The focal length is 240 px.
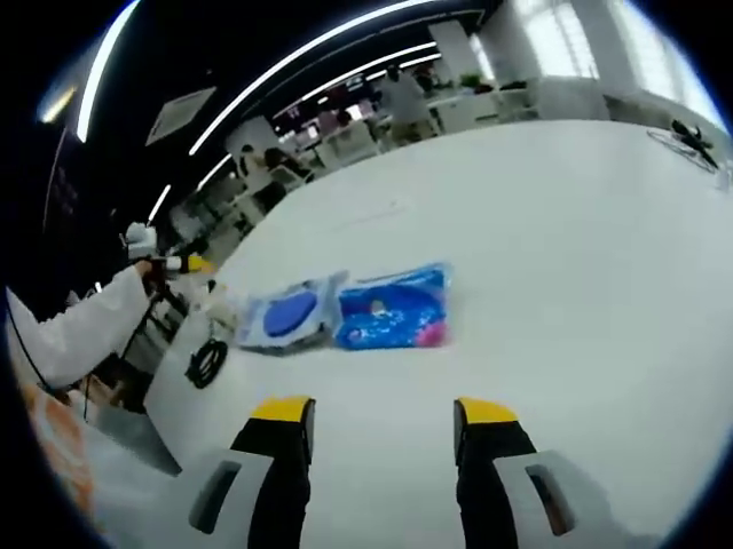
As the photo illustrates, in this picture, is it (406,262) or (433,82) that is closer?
(406,262)

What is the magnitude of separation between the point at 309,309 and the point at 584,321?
0.332 metres

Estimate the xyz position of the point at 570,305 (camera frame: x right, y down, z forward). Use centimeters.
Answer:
(19.0, 2.1, 18.4)

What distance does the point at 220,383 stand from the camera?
0.314m

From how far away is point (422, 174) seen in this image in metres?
0.566

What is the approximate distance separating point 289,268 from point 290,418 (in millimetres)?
442

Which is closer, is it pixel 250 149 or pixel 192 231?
pixel 250 149

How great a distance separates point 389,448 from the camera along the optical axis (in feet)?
0.559

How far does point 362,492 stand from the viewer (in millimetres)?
147

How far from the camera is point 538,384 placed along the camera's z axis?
6.10 inches

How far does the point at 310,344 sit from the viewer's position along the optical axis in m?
0.299

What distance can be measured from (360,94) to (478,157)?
2964mm

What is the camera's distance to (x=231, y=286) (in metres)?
0.583

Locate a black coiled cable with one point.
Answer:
(207, 361)

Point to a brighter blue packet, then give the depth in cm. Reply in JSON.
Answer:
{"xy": [395, 308], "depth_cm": 27.0}

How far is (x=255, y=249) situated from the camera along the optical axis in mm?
702

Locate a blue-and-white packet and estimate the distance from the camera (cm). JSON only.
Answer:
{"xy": [286, 313], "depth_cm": 34.3}

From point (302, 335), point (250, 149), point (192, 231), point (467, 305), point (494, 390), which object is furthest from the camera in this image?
point (192, 231)

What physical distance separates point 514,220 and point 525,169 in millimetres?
201

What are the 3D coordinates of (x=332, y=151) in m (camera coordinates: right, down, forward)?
(-0.499, -1.443, 2.292)
